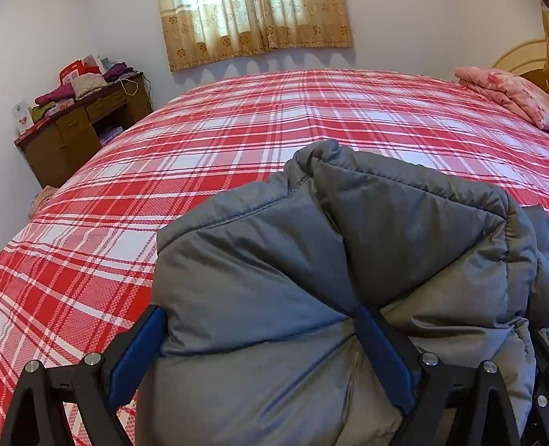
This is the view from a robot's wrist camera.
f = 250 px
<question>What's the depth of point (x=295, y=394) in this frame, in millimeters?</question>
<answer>71 millimeters</answer>
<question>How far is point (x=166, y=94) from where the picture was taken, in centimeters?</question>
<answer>189.0 centimeters</answer>
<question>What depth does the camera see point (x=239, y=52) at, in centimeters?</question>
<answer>159.3 centimeters</answer>
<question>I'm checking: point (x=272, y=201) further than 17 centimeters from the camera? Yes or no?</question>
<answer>no</answer>
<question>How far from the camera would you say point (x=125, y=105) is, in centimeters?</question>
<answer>159.7 centimeters</answer>
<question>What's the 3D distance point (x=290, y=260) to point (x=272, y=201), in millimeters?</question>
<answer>22 millimeters</answer>
